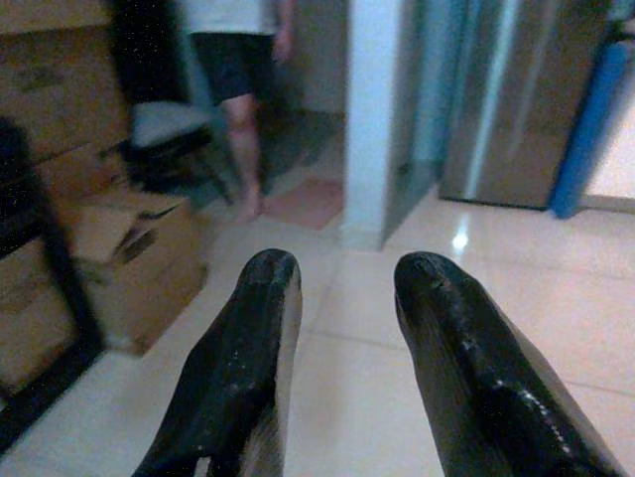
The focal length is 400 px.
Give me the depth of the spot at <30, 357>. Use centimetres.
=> approx. 90.4 cm
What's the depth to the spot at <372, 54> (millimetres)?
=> approx. 1120 mm
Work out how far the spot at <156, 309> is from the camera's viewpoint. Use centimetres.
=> approx. 107.8 cm
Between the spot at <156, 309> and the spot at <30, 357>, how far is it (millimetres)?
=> approx. 286 mm
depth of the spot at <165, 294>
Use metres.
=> approx. 1.103 m
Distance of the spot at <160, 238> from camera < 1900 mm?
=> yes
